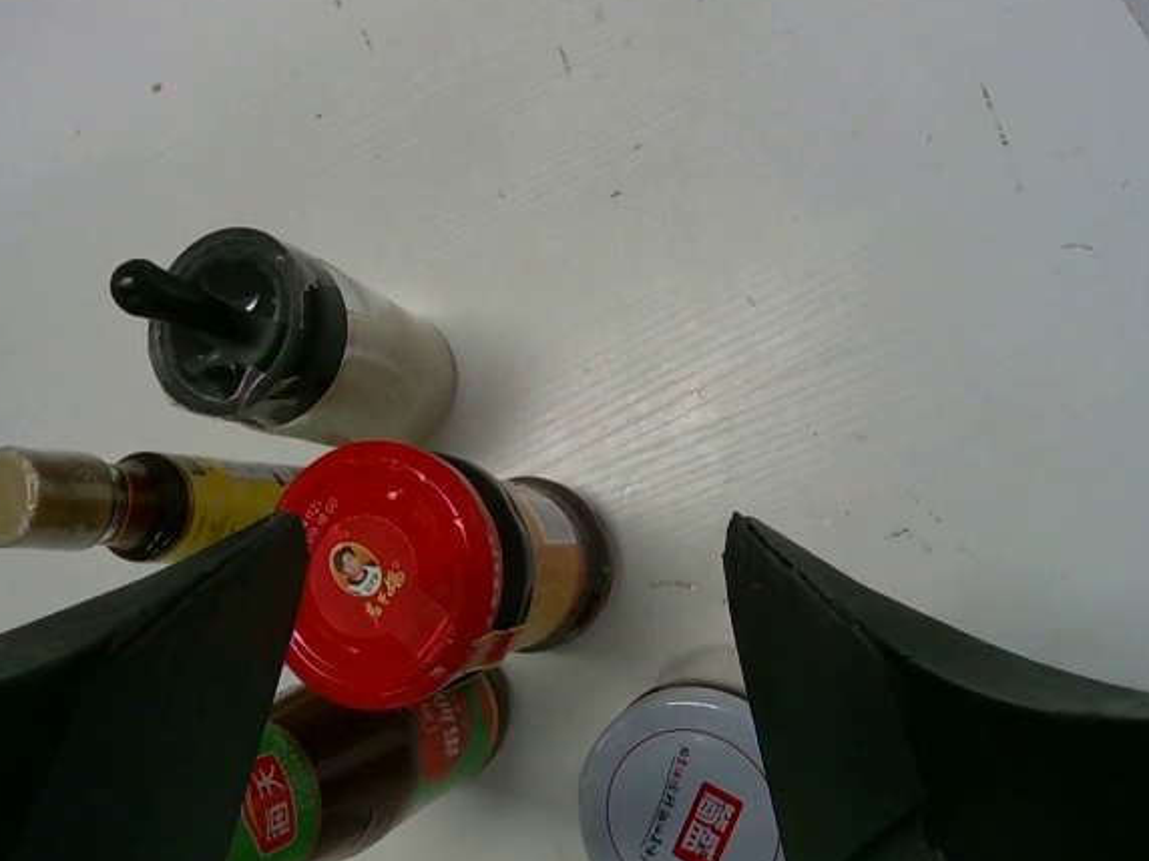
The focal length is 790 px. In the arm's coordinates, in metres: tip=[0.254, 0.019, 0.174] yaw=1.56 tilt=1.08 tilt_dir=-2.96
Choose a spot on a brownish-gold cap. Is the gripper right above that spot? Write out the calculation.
Brownish-gold cap: at (31, 496)
Going straight down, the gripper lands at: (670, 554)
Offset right in the image ≈ -0.141 m
Offset up in the image ≈ 0.011 m
Image right, in the arm's axes = (cos(yaw), sin(yaw)) = (cos(1.56), sin(1.56)) = (0.011, 1.000)
Image up, in the arm's axes = (-sin(yaw), cos(yaw)) = (-1.000, 0.011)
Move = offset right × image right + offset up × image up = -0.141 × (0.011, 1.000) + 0.011 × (-1.000, 0.011) = (-0.013, -0.141) m
New position = tip + move = (0.254, 0.019) + (-0.013, -0.141) = (0.241, -0.122) m
Distance to move = √((-0.013)² + (-0.141)²) = 0.142 m
Lined up (within 0.02 m)? 0.142 ≥ 0.02, so no
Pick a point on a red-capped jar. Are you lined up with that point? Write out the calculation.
Red-capped jar: at (450, 566)
Going straight down, the gripper lands at: (670, 554)
Offset right in the image ≈ -0.028 m
Offset up in the image ≈ -0.005 m
Image right, in the arm's axes = (cos(yaw), sin(yaw)) = (cos(1.56), sin(1.56)) = (0.011, 1.000)
Image up, in the arm's axes = (-sin(yaw), cos(yaw)) = (-1.000, 0.011)
Move = offset right × image right + offset up × image up = -0.028 × (0.011, 1.000) + (-0.005) × (-1.000, 0.011) = (0.005, -0.028) m
New position = tip + move = (0.254, 0.019) + (0.005, -0.028) = (0.259, -0.009) m
Distance to move = √(0.005² + (-0.028)²) = 0.028 m
Lined up (within 0.02 m)? 0.028 ≥ 0.02, so no
